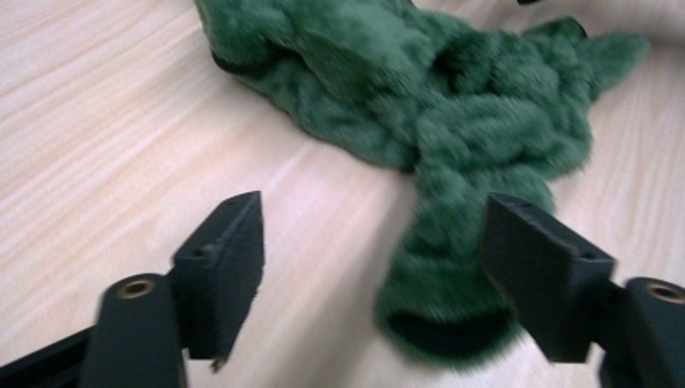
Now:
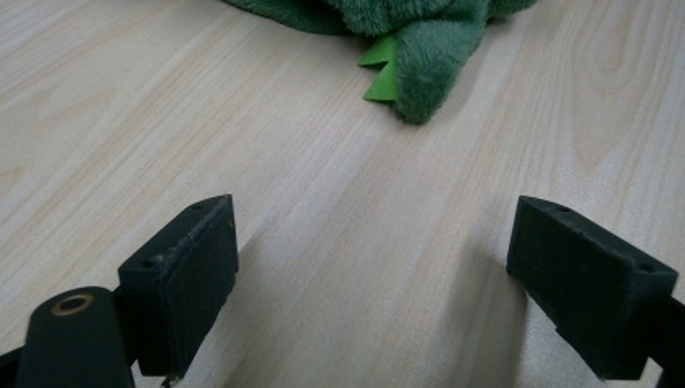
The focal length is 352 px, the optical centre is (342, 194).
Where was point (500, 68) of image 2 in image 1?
hidden
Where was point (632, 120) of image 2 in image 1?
hidden
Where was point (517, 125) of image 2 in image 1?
hidden
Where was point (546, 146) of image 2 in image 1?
hidden
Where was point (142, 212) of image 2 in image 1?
[245, 358]
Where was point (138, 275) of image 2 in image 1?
on the gripper
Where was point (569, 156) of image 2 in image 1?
hidden
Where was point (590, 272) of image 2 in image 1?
on the gripper
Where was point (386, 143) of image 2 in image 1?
hidden
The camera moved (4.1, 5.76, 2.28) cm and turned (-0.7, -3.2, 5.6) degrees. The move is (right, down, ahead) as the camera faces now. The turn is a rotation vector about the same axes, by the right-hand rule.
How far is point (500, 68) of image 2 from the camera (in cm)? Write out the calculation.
Same point in image 1: hidden, so can't triangulate
Depth ≈ 14.2 cm
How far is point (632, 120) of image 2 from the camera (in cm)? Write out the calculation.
Same point in image 1: hidden, so can't triangulate
Depth ≈ 13.0 cm
